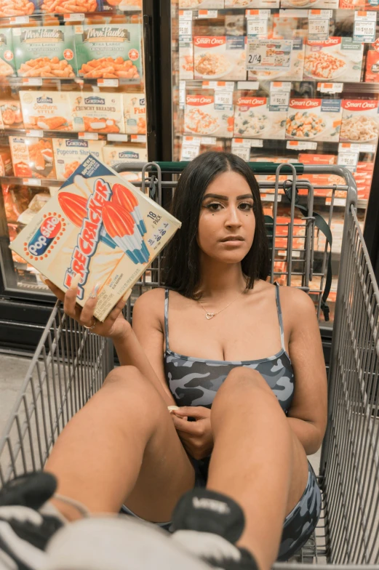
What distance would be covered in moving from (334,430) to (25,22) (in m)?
2.45

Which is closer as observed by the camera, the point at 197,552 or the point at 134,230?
the point at 197,552

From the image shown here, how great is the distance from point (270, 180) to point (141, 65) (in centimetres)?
89

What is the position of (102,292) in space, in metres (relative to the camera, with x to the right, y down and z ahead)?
(-0.18, 0.02, 1.00)

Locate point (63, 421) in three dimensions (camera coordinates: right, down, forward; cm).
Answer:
(-32, 35, 123)

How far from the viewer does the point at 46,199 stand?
2953 mm

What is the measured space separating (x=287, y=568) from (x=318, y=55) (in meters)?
2.22

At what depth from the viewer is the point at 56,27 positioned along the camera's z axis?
8.11 feet

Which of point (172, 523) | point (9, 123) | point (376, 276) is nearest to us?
point (172, 523)

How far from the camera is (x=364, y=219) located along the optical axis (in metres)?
2.31

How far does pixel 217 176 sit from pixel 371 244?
131 centimetres

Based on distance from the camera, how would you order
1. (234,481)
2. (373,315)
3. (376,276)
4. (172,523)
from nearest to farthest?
(172,523) < (234,481) < (373,315) < (376,276)

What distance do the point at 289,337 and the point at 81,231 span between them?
0.62 m

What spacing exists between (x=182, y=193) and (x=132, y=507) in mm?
764

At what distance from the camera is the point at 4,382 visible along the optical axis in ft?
8.18

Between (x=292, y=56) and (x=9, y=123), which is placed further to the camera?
(x=9, y=123)

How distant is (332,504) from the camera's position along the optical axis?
1.29 m

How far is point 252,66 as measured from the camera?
2.33 meters

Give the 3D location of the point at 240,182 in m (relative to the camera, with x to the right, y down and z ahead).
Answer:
(0.13, -0.26, 1.21)

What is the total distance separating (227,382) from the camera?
1.00 m

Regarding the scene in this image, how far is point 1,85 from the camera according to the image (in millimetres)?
2697

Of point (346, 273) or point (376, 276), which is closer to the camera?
point (346, 273)

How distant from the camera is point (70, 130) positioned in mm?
2699
